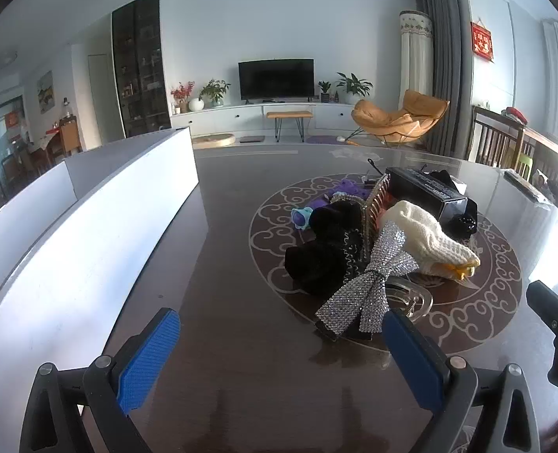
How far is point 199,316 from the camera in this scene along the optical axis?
0.606ft

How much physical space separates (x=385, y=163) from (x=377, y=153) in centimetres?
7.0

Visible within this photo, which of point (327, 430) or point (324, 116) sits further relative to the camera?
point (324, 116)

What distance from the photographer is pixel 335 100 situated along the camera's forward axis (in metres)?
2.501

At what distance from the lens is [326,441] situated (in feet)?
0.313

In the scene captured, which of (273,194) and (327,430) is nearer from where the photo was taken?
(327,430)

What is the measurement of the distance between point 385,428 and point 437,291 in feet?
0.436

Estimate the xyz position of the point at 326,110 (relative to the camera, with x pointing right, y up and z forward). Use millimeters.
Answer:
(517, 1269, 2393)

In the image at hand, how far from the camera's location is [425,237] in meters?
0.162

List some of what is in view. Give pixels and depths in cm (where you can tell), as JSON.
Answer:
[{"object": "black box", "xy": [426, 193], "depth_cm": 20.9}, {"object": "silver sequin bow", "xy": [368, 287], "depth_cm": 14.0}, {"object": "long white box", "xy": [89, 244]}, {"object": "cream knitted pouch", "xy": [430, 240], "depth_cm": 16.1}, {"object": "dark patterned table", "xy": [246, 381], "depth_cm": 13.9}]

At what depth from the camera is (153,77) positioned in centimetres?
226.8

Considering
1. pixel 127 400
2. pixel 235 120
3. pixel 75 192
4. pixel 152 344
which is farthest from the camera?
pixel 235 120

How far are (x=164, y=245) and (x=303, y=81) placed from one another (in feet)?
9.008

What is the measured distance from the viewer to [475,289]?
6.96 inches

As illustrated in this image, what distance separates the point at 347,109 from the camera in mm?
2369

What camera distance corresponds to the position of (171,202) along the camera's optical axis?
0.970ft

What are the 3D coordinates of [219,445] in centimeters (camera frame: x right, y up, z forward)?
(-3.7, -13.2, 9.8)

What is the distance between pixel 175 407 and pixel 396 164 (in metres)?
0.528
